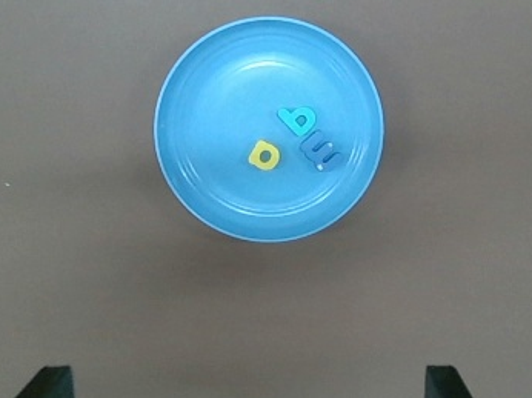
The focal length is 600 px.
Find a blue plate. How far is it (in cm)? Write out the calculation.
Location: (269, 116)
Edges: (154, 129), (382, 129)
Size in the image = 382 - 154 = 228 px
True size ≈ 19.7 cm
Depth = focal length · true size / size in the image = 600 · 19.7 / 228 = 51.8 cm
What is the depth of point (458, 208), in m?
0.567
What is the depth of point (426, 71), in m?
0.539
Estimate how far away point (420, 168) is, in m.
0.556
